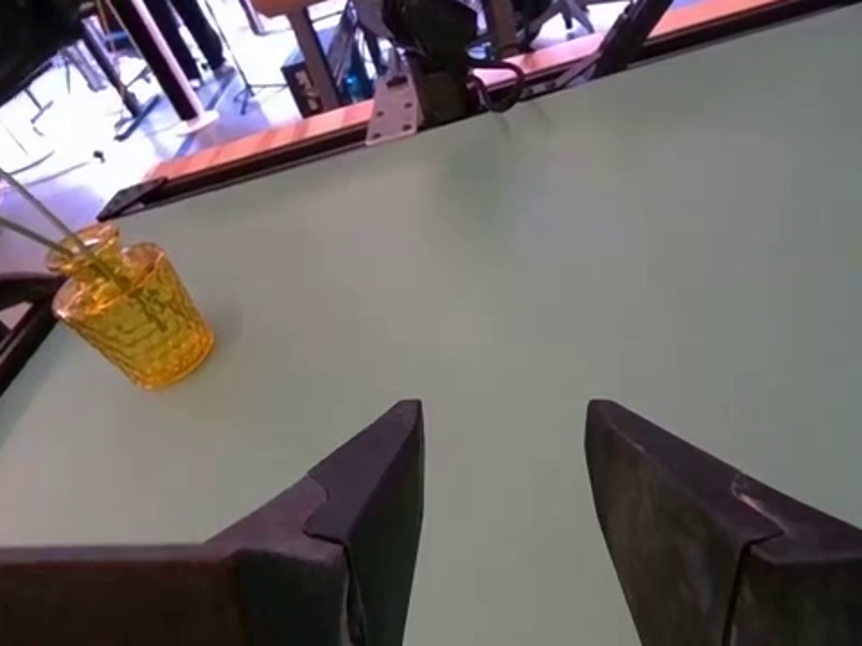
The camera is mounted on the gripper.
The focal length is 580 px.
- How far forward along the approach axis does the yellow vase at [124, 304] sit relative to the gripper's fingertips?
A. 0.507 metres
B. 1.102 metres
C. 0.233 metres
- C
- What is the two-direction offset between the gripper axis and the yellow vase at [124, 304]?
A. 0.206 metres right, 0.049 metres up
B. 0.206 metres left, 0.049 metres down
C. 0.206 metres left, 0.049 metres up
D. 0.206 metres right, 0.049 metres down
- B
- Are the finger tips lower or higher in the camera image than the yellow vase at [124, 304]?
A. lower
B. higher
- A
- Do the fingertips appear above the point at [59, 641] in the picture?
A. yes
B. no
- A
